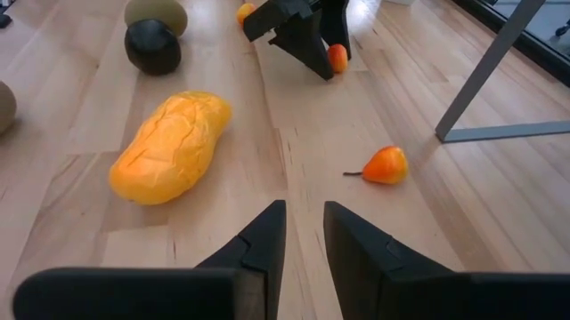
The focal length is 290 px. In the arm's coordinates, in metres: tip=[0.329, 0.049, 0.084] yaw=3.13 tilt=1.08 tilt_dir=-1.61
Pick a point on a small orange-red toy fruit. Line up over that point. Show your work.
Small orange-red toy fruit: at (337, 50)
Going straight down, the gripper lands at: (292, 294)
Offset right in the image ≈ 0.056 m
Offset up in the image ≈ 0.264 m
Image right, in the arm's axes = (cos(yaw), sin(yaw)) = (cos(3.13), sin(3.13)) = (-1.000, 0.012)
Image up, in the arm's axes = (-sin(yaw), cos(yaw)) = (-0.012, -1.000)
Move = offset right × image right + offset up × image up = 0.056 × (-1.000, 0.012) + 0.264 × (-0.012, -1.000) = (-0.059, -0.263) m
New position = tip + move = (0.329, 0.049) + (-0.059, -0.263) = (0.270, -0.214) m
Length of the move = √((-0.059)² + (-0.263)²) = 0.270 m
Lined up to begin with (within 0.02 m)? 0.270 ≥ 0.02, so no
